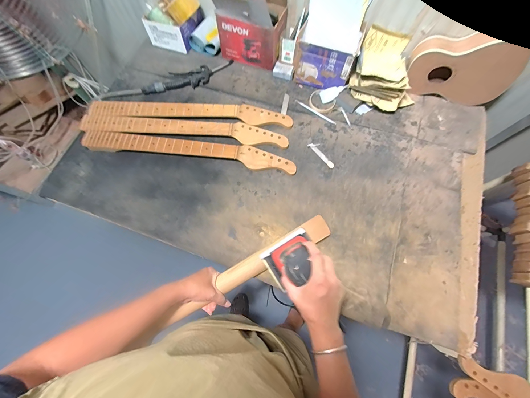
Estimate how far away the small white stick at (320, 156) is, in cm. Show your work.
Edge pixels: (309, 143), (334, 167)
Actual span ≈ 10.4 cm
Span in the image = √((334 - 309)² + (167 - 143)²) = 35 px
Focal length ≈ 230 px
Distance = focal length × actual span / span in the image = 230 × 10.4 / 35 = 68.3 cm
